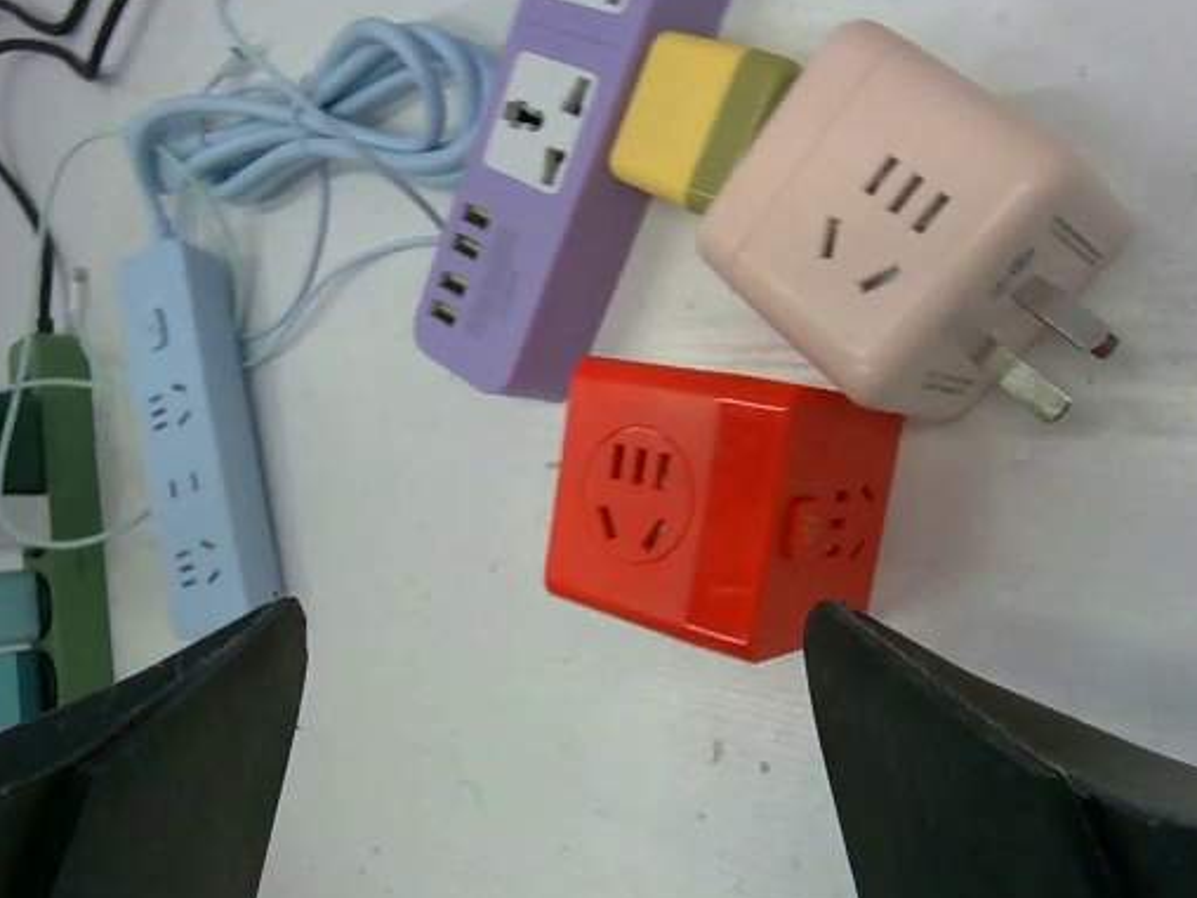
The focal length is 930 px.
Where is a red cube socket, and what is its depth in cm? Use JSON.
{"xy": [722, 505], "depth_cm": 19.3}
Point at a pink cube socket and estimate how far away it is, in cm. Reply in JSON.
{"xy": [910, 215], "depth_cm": 16.8}
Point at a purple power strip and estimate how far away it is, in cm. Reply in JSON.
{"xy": [580, 156], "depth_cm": 25.3}
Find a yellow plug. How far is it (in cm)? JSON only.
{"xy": [698, 123], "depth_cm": 23.2}
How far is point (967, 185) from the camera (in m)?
0.162
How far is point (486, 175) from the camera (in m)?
0.277
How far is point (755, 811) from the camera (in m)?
0.256
